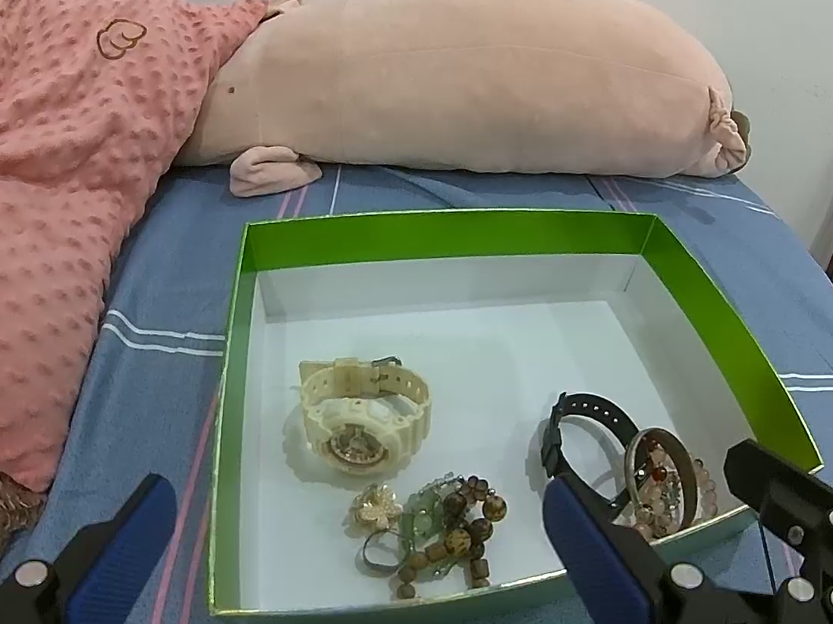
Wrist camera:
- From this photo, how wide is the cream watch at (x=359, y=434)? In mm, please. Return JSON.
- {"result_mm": 58}
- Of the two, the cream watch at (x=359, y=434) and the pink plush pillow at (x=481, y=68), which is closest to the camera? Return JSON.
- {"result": "cream watch"}
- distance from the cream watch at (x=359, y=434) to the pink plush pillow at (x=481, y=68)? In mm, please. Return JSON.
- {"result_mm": 344}
